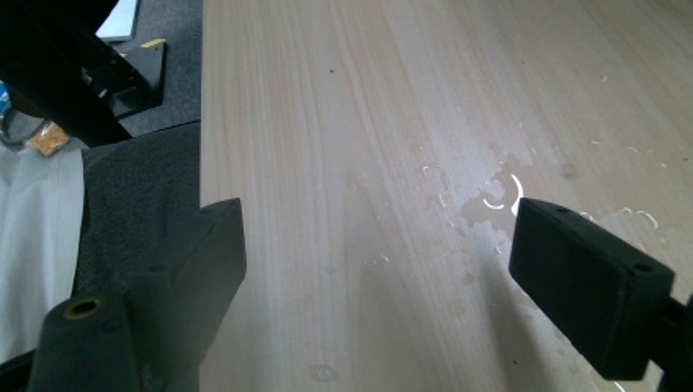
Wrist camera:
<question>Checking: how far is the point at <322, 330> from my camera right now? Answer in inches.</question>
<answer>About 5.0 in</answer>
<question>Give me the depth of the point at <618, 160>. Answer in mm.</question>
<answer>About 126 mm</answer>
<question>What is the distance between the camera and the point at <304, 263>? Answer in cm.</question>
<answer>About 14.0 cm</answer>
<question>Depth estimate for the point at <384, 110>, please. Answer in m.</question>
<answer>About 0.160 m</answer>
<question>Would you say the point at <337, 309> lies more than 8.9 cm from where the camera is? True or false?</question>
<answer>True</answer>
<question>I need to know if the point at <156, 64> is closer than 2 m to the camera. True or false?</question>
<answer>True</answer>
